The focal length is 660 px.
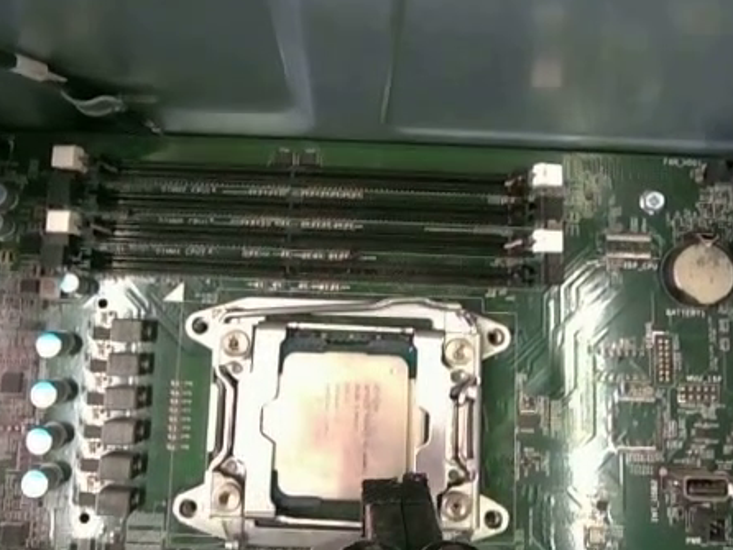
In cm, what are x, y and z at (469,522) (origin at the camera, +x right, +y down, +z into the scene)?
(3.1, 7.5, 19.9)

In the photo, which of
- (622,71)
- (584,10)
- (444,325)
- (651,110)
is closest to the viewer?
(584,10)

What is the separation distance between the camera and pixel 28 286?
0.680 feet

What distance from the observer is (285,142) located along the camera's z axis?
0.702 ft

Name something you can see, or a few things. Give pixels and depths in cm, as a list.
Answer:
- socket (221, 417): 20.2 cm

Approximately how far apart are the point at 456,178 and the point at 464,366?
0.06m

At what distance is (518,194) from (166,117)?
0.12 m

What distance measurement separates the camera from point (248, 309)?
0.20 metres

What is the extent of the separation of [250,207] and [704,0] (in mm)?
137

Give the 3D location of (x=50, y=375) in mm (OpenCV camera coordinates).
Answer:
(-100, 31, 204)

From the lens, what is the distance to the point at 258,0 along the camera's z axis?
0.441 ft

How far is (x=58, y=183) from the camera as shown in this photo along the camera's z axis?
19.6 centimetres

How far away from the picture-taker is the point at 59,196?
0.20 metres

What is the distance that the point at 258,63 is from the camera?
16.6 cm

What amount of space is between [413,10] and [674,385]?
14.8cm

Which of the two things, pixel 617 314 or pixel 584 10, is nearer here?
pixel 584 10

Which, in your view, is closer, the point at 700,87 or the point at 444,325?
the point at 700,87

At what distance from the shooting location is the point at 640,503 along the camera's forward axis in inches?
8.11
